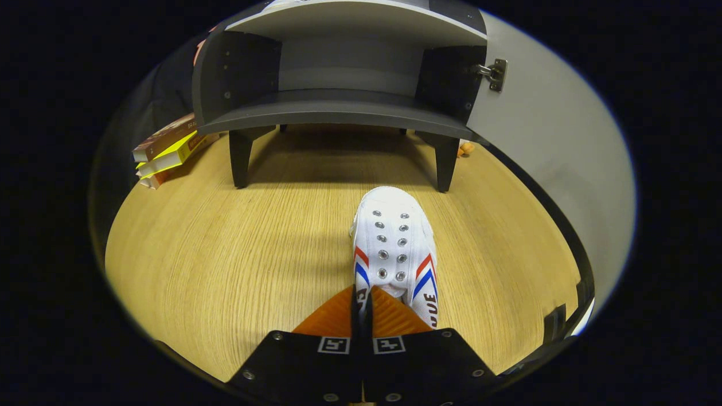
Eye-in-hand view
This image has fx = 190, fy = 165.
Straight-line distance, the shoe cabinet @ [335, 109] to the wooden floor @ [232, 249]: 20.9 centimeters.
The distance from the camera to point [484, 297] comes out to 15.3 centimeters.
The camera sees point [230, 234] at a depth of 18.6 centimeters.
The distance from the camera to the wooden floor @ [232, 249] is 17.3 centimeters.
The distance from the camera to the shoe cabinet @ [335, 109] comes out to 17.3 centimeters.
